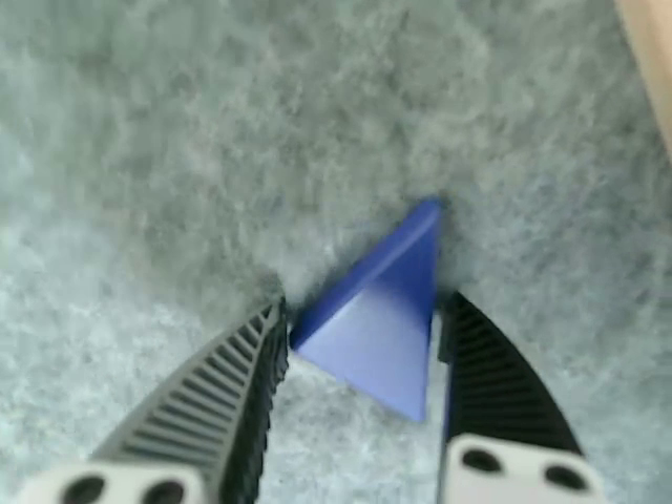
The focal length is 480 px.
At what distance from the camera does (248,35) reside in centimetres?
10.4

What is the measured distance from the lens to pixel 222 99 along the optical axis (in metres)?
0.111

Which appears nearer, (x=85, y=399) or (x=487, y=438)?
(x=487, y=438)

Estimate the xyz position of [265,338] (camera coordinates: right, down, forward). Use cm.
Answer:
(-1.4, 2.1, 11.0)

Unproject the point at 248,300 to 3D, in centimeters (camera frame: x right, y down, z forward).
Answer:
(-2.3, 1.5, 13.8)

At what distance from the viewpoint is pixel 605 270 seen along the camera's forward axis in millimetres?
143

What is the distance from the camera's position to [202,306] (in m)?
0.137

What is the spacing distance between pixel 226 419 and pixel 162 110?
0.070 m

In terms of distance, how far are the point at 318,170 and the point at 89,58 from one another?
5.6 cm

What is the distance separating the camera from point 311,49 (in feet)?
0.350

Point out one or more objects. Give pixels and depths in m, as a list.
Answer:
- grey carpet (158, 137): 0.113 m
- dark blue triangle (377, 326): 0.125 m

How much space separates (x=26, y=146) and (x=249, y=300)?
0.067m

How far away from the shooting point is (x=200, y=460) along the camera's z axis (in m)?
0.078

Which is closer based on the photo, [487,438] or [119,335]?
[487,438]

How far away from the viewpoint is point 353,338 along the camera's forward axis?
0.416ft

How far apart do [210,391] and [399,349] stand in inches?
2.16

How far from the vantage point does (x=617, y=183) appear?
0.429 feet
